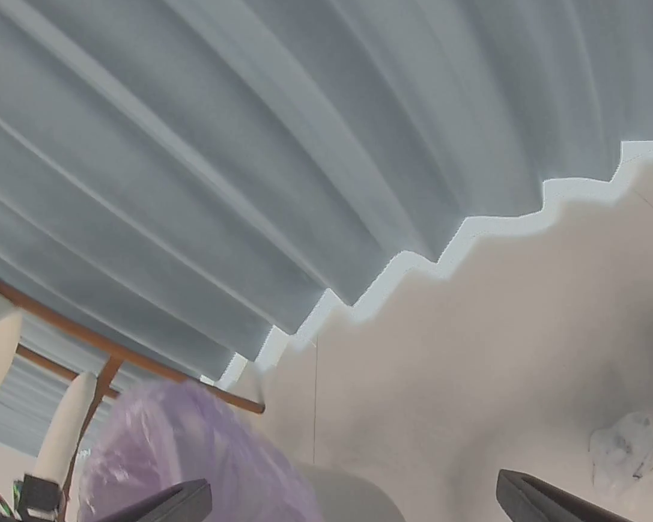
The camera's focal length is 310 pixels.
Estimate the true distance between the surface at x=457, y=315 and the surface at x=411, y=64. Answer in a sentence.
The segment joining the surface at x=457, y=315 and the surface at x=411, y=64 has a length of 44.4 centimetres.
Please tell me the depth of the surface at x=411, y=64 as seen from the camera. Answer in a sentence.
Seen from the camera, the surface at x=411, y=64 lies at a depth of 45.7 centimetres.
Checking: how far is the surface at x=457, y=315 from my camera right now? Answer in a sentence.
As far as I can tell, the surface at x=457, y=315 is 55.3 centimetres from the camera.
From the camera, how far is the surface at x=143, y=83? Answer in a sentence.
The distance between the lens and the surface at x=143, y=83 is 43.4 centimetres.
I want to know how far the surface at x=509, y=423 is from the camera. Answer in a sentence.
The z-distance from the camera to the surface at x=509, y=423 is 36.0 centimetres.
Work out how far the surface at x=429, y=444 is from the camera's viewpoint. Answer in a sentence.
Along the camera's viewing axis, the surface at x=429, y=444 is 41.9 centimetres out.
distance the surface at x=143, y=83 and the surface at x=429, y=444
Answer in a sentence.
The distance from the surface at x=143, y=83 to the surface at x=429, y=444 is 73.3 centimetres.
